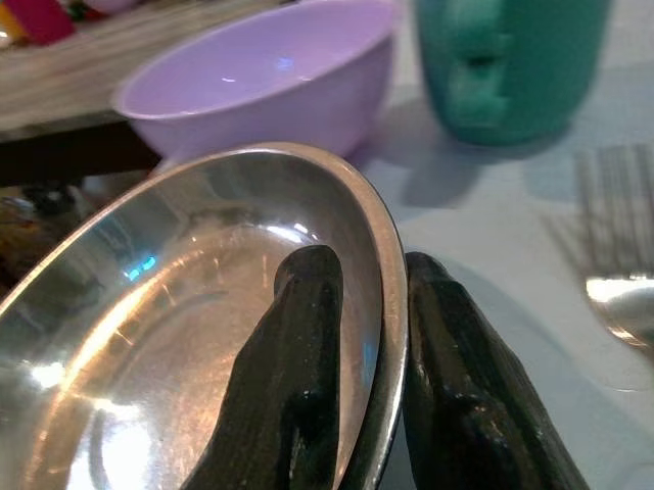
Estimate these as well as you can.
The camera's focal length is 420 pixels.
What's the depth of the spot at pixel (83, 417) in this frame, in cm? About 14.8 centimeters
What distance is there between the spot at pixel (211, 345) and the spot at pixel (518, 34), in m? About 0.145 meters
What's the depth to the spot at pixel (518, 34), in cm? About 12.7 centimeters
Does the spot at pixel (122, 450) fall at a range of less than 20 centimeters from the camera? Yes
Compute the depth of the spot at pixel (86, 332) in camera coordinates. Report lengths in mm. About 167 millimeters
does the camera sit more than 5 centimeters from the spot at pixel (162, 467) Yes
